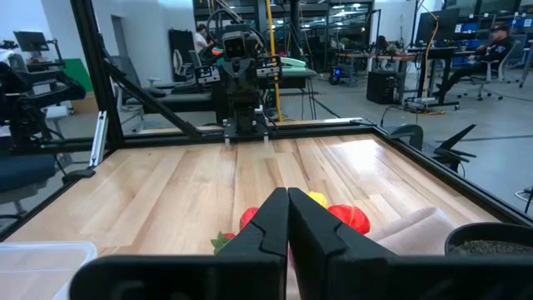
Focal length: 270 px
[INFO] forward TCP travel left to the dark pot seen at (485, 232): 10 cm.
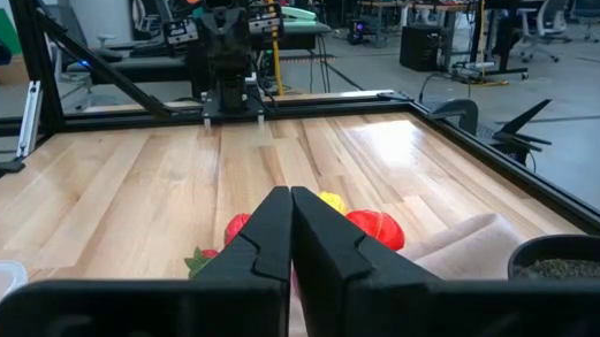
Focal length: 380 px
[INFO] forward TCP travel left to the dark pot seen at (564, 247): 10 cm.
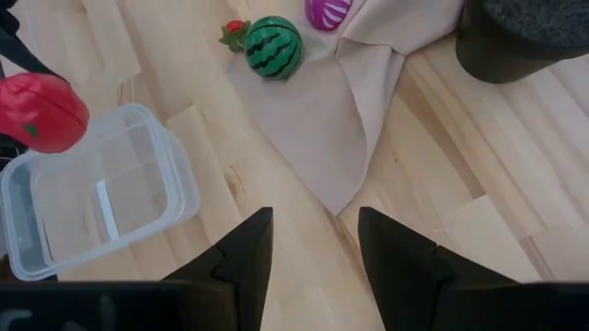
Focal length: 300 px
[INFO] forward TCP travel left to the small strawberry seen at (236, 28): 27 cm.
